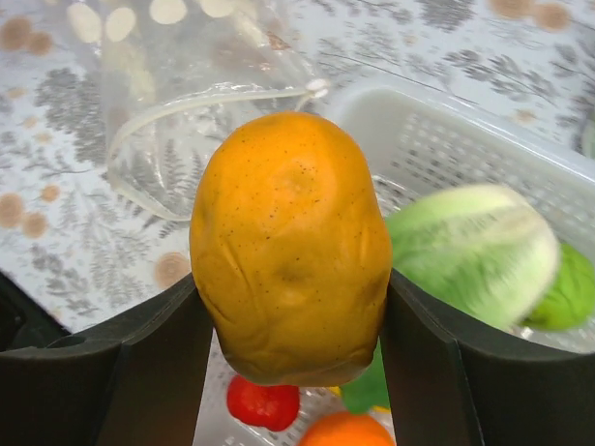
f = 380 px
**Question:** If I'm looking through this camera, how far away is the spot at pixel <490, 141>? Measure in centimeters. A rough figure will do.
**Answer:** Its depth is about 25 centimeters.

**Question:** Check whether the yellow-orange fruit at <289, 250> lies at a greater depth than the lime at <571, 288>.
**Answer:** Nope.

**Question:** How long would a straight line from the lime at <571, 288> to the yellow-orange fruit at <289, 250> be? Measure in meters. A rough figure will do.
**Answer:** I get 0.24 meters.

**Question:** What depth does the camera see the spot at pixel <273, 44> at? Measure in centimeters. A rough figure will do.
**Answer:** Its depth is about 40 centimeters.

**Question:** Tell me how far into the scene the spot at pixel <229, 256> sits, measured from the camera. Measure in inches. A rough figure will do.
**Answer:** Estimated at 4 inches.

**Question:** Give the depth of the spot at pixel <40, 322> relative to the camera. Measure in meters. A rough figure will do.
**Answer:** That's 0.40 meters.

